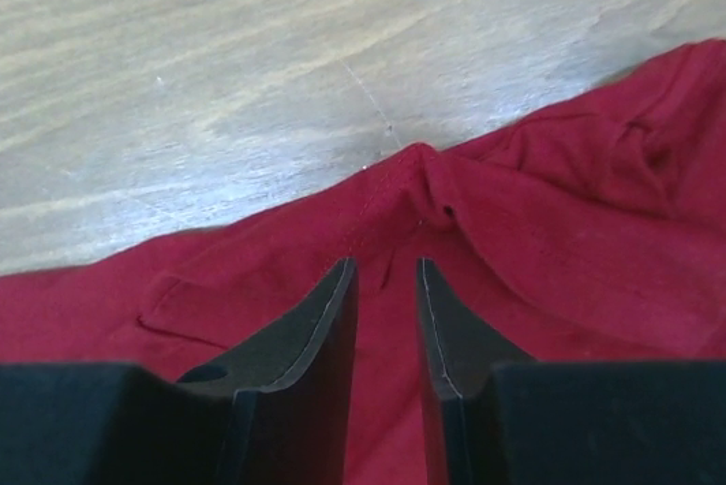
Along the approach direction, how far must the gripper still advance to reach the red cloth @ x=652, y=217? 1.2 in.
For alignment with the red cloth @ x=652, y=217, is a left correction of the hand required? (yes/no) No.
